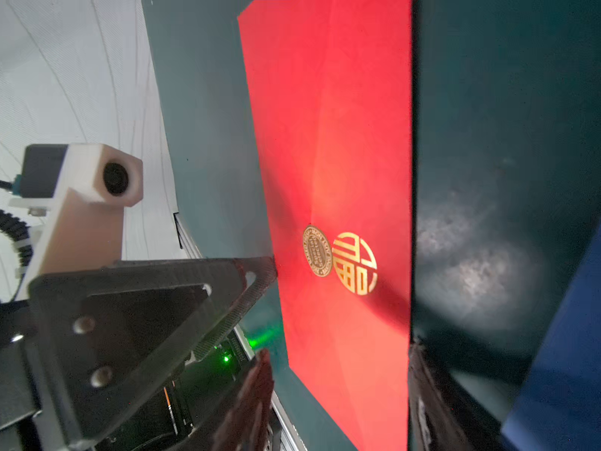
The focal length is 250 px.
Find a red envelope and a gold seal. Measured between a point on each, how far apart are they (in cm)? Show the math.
Red envelope: pixel (328, 52), depth ≈ 9.2 cm
Gold seal: pixel (316, 245), depth ≈ 12.9 cm
Offset in the image plane ≈ 6.9 cm
Depth offset = 12.9 - 9.2 = 3.7 cm
Total distance = √(offset in the image plane² + depth offset²) = √(6.9² + 3.7²) = 7.8 cm
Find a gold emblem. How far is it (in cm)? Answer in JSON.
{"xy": [353, 268], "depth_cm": 11.0}
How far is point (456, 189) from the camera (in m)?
0.070
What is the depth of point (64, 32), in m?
0.289
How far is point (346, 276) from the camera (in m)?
0.115
